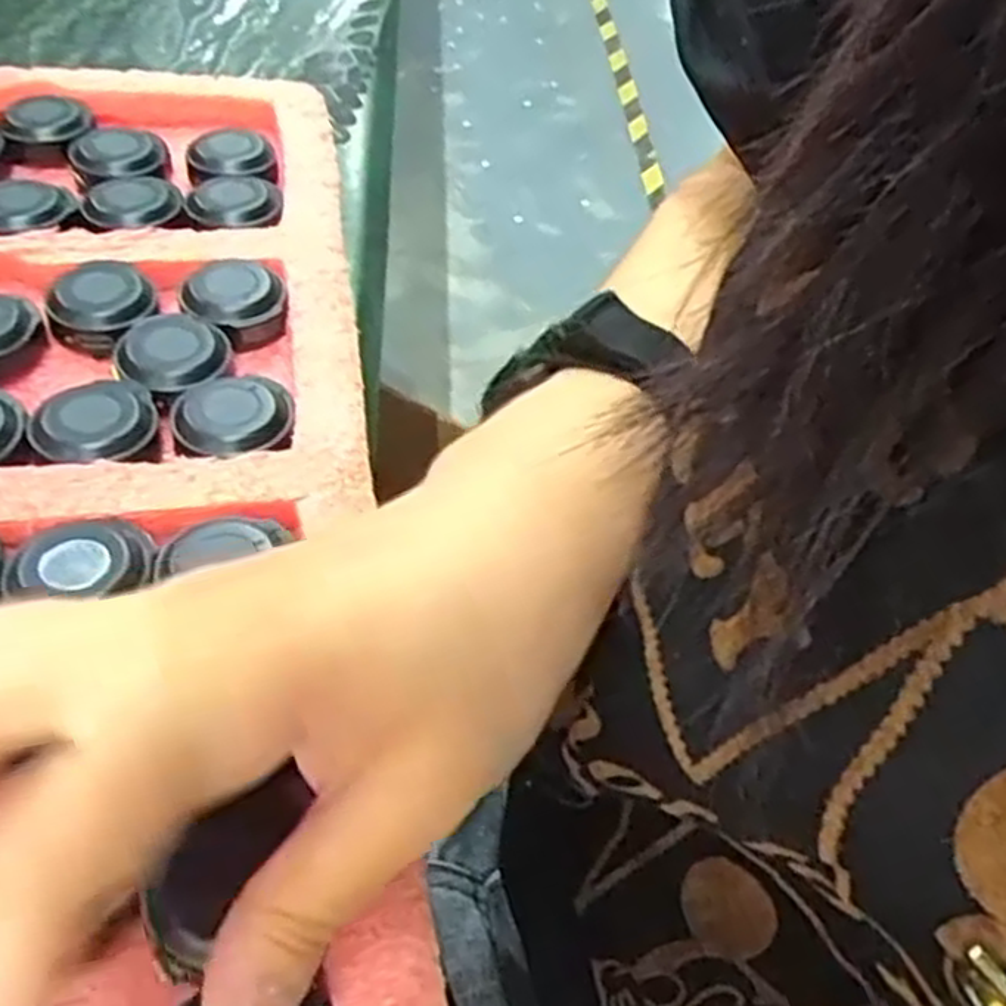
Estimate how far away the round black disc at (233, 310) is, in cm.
28.4
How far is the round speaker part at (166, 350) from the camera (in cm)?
26.5
